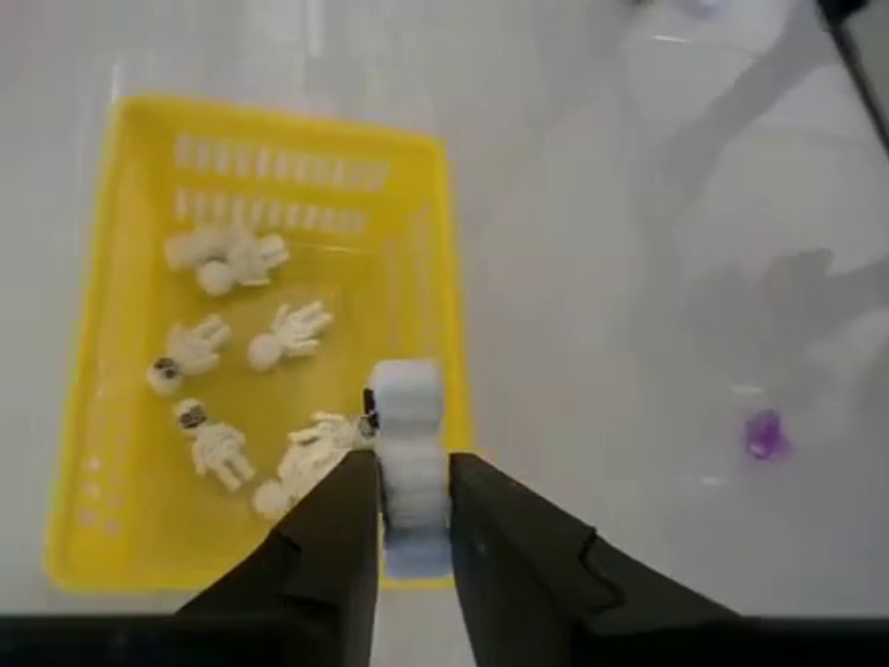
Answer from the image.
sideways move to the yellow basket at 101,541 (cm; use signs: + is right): -8
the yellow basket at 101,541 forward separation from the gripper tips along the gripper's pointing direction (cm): 5
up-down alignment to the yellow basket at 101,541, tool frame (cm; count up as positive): -5
